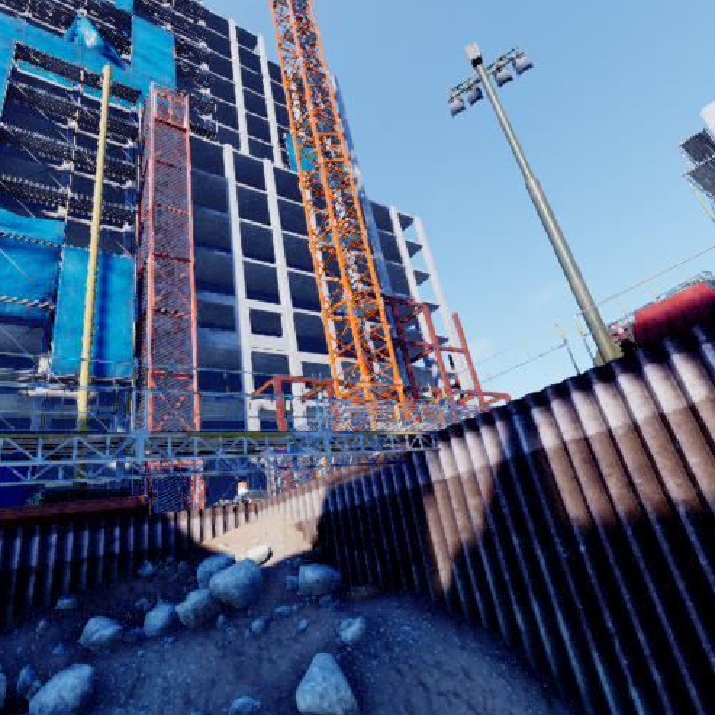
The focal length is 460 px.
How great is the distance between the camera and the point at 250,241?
40.6 m

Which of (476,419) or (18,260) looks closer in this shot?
(476,419)

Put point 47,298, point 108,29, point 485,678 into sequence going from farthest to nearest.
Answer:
point 108,29, point 47,298, point 485,678

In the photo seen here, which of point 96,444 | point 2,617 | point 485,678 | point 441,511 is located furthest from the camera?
point 2,617

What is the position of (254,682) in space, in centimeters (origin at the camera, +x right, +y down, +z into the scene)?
(-240, 741, 1110)

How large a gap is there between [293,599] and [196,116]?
4708 centimetres

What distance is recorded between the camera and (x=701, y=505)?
8.36 metres

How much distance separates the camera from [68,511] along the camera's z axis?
54.3 ft

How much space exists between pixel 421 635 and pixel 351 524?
180 inches

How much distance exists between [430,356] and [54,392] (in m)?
31.6

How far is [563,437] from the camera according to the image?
33.4ft

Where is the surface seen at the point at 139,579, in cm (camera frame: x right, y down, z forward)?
(-775, 781, 1675)

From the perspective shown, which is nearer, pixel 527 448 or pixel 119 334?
pixel 527 448

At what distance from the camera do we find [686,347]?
8.65 m

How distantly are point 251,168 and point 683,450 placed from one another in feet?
141

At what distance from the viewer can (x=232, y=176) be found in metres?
39.0

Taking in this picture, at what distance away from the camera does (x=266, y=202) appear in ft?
138

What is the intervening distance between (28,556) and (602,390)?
17.9 m

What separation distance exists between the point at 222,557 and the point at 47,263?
19.9m

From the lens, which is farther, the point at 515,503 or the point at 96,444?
the point at 515,503

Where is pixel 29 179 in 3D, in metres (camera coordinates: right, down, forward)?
(-22.34, -12.18, 30.07)

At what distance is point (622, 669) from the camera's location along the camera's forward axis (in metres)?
9.03

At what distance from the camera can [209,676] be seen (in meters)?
11.6
